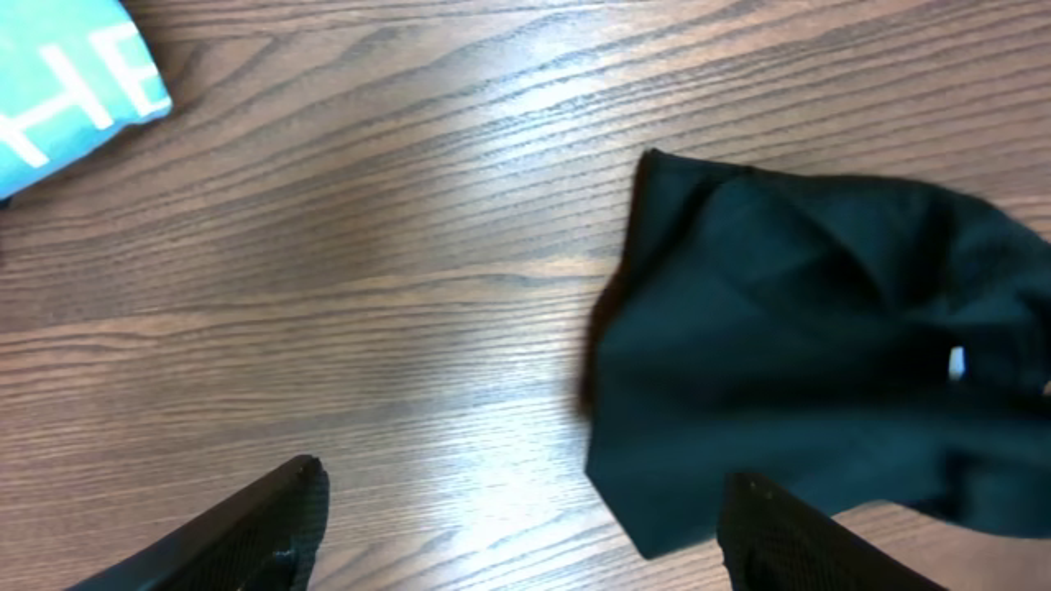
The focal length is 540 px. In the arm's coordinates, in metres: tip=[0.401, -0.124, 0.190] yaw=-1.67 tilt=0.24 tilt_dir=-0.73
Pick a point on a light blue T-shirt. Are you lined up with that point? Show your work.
Light blue T-shirt: at (82, 87)
Spot straight below the gripper: (472, 265)
Error right in the picture ≈ -0.137 m
Error up in the picture ≈ 0.078 m
Picture right, in the arm's axes = (cos(yaw), sin(yaw)) = (cos(-1.67), sin(-1.67)) = (-0.099, -0.995)
Picture up, in the arm's axes = (-sin(yaw), cos(yaw)) = (0.995, -0.099)
Move = error right * picture right + error up * picture up = -0.137 * (-0.099, -0.995) + 0.078 * (0.995, -0.099) = (0.091, 0.129) m
Target = tip + move = (0.401, -0.124) + (0.091, 0.129) = (0.492, 0.005) m
Distance to move = sqrt(0.091^2 + 0.129^2) = 0.158 m
Lined up (within 0.02 m)? 0.158 >= 0.02, so no
